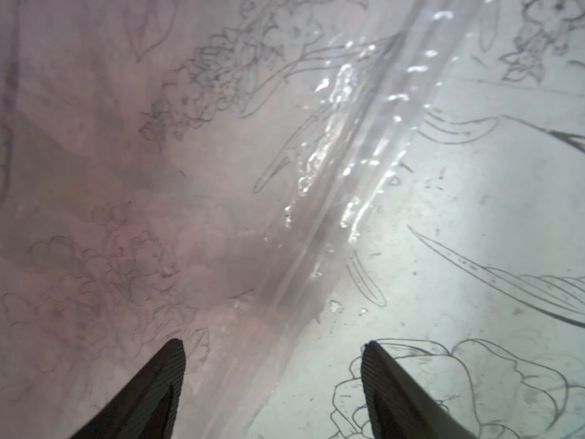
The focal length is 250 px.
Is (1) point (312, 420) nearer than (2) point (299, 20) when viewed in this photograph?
No

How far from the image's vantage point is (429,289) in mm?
123

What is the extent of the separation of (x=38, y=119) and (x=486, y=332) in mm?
243

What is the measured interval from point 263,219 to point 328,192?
0.033m

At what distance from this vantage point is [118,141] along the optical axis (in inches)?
4.53

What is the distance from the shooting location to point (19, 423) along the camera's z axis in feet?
0.563

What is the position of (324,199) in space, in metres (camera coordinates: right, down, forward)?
(0.014, -0.009, 0.116)

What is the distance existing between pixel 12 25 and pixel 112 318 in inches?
5.81

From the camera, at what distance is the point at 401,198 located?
113 mm

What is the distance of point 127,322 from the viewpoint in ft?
0.464

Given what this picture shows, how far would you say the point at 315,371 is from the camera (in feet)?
0.457

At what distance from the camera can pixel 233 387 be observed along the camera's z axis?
5.78 inches

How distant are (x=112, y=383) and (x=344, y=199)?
18.3 cm

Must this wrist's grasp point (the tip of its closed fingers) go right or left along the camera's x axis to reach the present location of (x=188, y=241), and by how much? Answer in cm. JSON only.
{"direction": "left", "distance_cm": 4.9}

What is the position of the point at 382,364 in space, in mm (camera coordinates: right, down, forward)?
(29, 43, 81)

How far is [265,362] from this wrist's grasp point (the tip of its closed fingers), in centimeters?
5.3

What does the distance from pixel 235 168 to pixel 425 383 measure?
0.470ft

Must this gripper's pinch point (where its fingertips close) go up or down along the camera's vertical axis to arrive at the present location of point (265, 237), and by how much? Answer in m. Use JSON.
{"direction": "up", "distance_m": 0.040}

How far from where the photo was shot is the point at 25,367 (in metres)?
0.157

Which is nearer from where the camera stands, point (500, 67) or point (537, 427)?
point (500, 67)

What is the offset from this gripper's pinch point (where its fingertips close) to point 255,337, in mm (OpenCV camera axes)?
(-14, 13, 41)

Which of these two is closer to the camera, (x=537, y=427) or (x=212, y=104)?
(x=212, y=104)

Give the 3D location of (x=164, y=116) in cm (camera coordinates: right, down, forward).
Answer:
(-6.0, -4.5, 11.1)

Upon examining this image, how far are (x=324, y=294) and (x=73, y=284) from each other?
14.6 cm

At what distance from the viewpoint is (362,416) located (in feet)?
0.473
